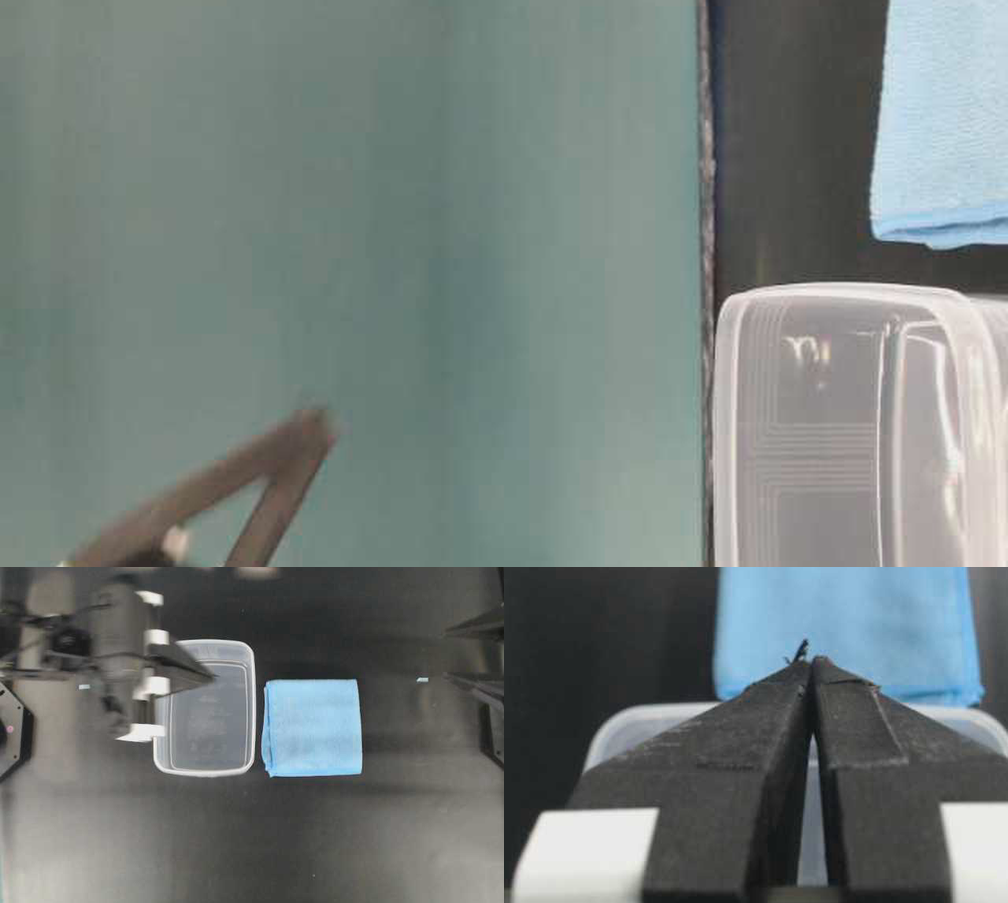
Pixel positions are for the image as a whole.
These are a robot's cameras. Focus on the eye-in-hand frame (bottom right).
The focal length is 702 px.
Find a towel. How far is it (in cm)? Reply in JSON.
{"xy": [844, 589], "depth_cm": 43.2}
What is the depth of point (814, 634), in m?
0.421
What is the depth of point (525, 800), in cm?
39.6
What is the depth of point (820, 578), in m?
0.435
